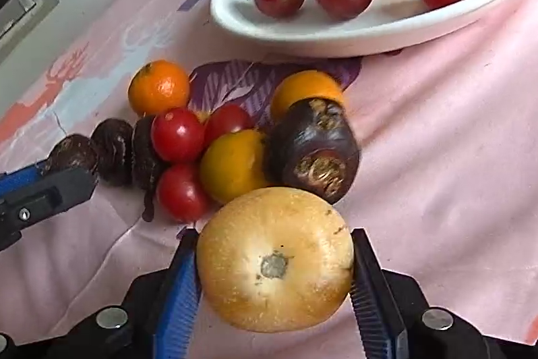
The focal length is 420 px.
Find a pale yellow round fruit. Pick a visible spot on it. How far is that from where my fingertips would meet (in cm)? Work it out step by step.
Where the fingertips would meet: pixel (280, 250), depth ≈ 12.9 cm
Pale yellow round fruit: pixel (275, 252), depth ≈ 10.2 cm
Ahead = object depth - fingertip depth = 10.2 - 12.9 = -2.7 cm
Right of the fingertips ≈ -0.2 cm
Down from the fingertips ≈ -0.7 cm
Distance = √(ahead² + right² + down²) = √((-2.7)² + (-0.2)² + (-0.7)²) = 2.8 cm
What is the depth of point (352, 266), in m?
0.105
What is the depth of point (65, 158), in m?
0.201
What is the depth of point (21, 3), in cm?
122.3
